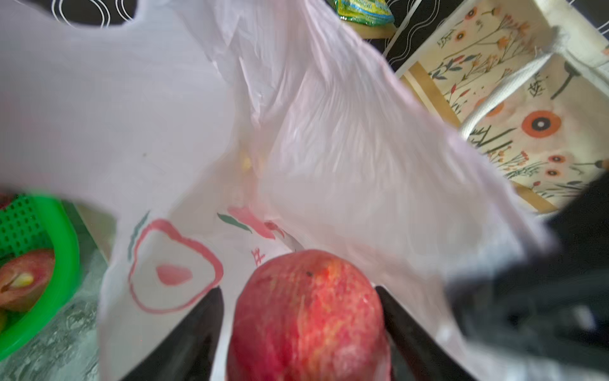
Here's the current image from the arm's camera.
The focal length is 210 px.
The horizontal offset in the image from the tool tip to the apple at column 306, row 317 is 0.1 inches to the right.
